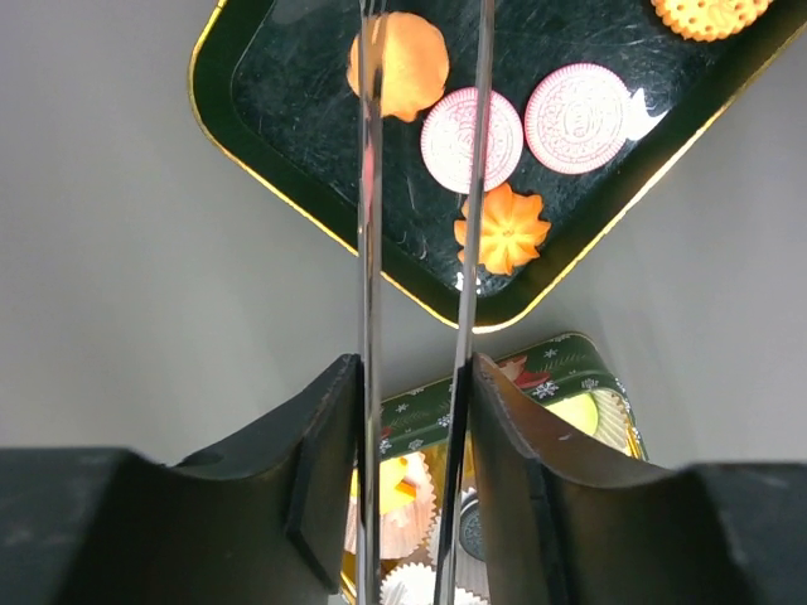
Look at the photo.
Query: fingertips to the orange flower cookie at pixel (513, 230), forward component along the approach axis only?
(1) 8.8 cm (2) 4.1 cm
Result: 1
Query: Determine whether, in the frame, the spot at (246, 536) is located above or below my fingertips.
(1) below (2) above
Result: 1
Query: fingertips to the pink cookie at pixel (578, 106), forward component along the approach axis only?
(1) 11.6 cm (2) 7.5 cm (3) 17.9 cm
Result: 1
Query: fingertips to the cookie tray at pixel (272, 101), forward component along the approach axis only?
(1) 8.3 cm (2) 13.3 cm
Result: 2
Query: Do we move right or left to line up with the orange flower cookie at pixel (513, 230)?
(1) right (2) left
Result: 1
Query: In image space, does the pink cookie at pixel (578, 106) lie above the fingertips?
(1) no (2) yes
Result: 2
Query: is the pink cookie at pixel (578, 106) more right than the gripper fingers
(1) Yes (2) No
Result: 1
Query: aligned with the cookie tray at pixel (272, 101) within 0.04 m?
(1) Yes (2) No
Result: 2
